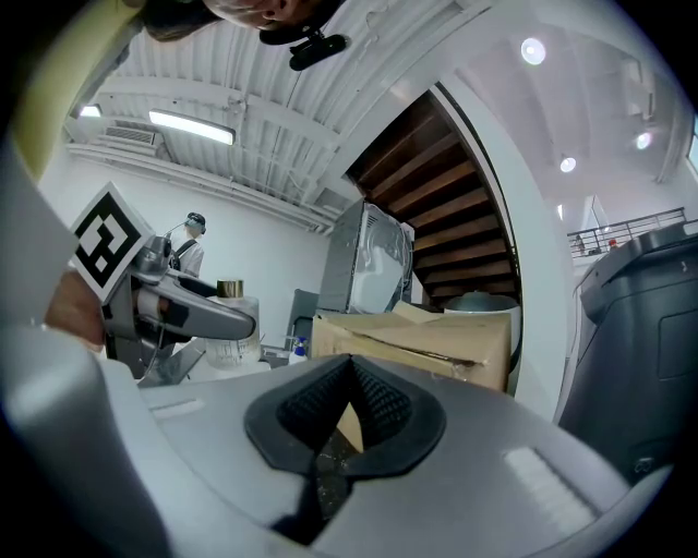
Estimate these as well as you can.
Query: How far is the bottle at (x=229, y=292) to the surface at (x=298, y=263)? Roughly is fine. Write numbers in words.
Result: Two hundred sixty-five centimetres.
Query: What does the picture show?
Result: A fisheye view from a gripper in a white-walled room, with a cardboard box, a clear jar, wooden stairs, a dark bin and a person in the background.
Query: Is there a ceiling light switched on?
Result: Yes, it's lit.
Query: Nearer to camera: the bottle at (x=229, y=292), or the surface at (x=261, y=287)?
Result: The bottle at (x=229, y=292).
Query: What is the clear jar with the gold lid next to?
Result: It is next to the grey gripper at the left that has a black-and-white marker.
